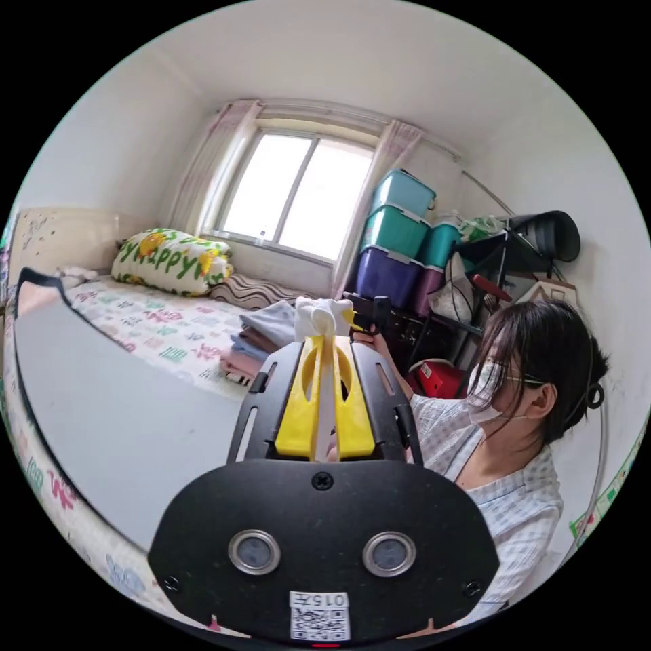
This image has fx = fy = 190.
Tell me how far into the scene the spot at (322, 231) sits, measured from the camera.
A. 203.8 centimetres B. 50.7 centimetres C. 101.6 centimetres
A
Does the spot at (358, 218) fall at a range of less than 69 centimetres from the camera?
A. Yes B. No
B
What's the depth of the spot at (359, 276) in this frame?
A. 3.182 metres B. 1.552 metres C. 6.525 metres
B
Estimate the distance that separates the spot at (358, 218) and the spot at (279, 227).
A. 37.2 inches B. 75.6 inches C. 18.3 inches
A
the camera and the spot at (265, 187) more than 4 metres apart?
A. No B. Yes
A
